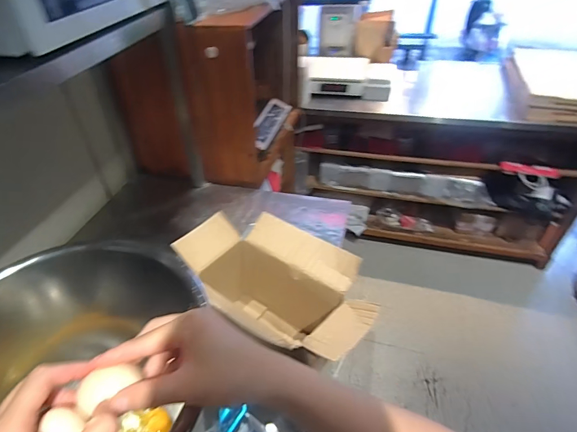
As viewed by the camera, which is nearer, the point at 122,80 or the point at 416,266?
the point at 122,80

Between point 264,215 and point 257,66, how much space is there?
0.74 metres

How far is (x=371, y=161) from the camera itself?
1.75 meters

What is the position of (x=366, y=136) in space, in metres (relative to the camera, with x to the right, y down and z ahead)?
(0.337, -0.353, 1.668)

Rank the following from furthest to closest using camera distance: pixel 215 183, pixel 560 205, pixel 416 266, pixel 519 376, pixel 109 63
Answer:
pixel 416 266 > pixel 560 205 > pixel 519 376 > pixel 215 183 > pixel 109 63

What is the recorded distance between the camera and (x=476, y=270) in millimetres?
1870

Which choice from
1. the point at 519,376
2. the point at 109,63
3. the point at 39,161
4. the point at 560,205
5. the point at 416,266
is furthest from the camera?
the point at 416,266

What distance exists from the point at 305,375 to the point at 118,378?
157 millimetres

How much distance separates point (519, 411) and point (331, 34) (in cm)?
169.1

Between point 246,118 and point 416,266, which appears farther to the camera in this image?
point 416,266

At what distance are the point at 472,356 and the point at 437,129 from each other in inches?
36.21

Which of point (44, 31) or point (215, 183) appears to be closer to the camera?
point (44, 31)

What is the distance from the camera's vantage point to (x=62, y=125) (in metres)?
0.94

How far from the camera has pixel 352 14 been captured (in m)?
1.63

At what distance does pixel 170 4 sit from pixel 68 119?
41.0cm

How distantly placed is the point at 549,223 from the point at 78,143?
1.83 m

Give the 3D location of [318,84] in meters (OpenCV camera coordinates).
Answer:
(0.118, -0.548, 1.553)

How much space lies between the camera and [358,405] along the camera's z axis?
0.965 feet

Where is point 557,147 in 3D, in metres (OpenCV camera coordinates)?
(0.989, -0.252, 1.475)

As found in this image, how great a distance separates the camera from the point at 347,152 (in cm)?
173.4

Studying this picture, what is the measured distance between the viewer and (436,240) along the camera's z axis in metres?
1.86

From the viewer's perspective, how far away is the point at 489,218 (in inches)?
68.56

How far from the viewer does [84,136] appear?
101.9 centimetres
